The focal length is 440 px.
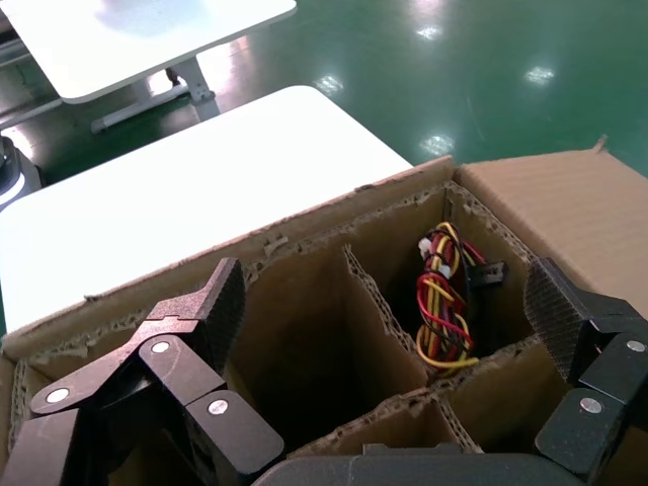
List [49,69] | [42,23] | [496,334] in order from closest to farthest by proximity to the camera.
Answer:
[496,334], [49,69], [42,23]

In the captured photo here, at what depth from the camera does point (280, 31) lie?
2.448 metres

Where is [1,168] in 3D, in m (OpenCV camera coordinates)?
(-1.051, -0.243, 1.511)

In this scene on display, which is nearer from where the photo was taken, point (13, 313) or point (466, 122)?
point (13, 313)

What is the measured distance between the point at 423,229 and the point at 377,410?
0.408 ft

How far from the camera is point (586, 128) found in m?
1.623

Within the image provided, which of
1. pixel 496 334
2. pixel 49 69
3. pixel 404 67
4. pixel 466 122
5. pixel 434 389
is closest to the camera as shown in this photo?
pixel 434 389

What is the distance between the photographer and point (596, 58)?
6.250 ft

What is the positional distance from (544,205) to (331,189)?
1.425 ft

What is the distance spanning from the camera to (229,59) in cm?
231.3

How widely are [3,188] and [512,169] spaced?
5.635 ft

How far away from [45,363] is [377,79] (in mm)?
2016

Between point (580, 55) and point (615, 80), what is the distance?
23.6cm

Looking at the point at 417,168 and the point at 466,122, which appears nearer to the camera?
the point at 417,168

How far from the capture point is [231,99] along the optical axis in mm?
2066

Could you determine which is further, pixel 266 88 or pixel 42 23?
pixel 266 88

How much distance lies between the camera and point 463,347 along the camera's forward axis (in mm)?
183

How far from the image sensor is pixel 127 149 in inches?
74.55

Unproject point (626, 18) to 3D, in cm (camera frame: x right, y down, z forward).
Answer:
(150.8, -112.1, 209.3)

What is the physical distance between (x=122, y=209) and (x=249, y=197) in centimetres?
19.9

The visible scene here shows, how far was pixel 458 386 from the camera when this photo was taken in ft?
0.595

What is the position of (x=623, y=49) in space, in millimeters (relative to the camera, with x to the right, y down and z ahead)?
(1372, -891, 1924)

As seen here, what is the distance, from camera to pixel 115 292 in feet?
0.715
